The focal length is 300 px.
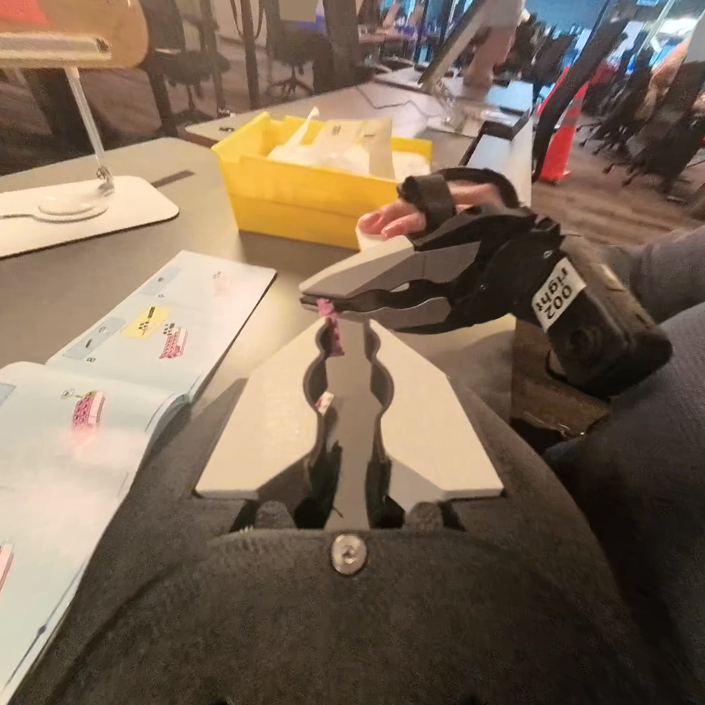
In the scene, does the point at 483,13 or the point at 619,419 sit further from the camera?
the point at 483,13

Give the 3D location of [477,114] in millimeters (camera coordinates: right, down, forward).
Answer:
(487, -923, 1148)

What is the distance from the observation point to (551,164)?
2.888m

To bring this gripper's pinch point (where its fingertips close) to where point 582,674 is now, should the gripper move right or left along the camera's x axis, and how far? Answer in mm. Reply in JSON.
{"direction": "right", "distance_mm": 30}

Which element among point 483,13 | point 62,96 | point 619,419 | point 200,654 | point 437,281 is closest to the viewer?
point 200,654

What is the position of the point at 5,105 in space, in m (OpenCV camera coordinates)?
(-2.943, -2.097, 2.508)

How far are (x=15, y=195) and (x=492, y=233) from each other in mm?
598

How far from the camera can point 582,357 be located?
0.525 ft

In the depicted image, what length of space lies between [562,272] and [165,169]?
2.103 feet

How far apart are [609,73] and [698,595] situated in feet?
20.421

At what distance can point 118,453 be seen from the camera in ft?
0.631

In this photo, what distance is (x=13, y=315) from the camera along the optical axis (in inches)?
10.80

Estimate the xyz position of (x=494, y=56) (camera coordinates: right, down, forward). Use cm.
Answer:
(74.2, -154.2, 154.2)

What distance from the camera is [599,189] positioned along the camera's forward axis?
3.070 m

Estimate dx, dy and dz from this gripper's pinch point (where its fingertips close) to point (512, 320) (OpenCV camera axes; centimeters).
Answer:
(20.0, -2.5, 21.7)

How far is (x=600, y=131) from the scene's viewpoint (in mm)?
3894

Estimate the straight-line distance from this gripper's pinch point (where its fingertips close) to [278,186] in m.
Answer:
0.302

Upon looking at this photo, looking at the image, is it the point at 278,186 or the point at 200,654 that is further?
the point at 278,186

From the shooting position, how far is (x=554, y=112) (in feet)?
4.979

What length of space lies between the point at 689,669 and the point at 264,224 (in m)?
0.514

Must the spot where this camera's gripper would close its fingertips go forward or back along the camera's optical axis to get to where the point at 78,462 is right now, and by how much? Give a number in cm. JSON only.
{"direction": "forward", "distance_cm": 3.7}

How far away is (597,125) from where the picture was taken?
4.087m

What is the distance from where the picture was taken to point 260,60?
336.5 cm

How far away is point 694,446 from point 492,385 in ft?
0.465

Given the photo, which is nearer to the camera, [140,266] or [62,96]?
[140,266]

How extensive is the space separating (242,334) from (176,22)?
317.6cm

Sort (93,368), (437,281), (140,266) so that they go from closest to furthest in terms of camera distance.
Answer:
(437,281) → (93,368) → (140,266)
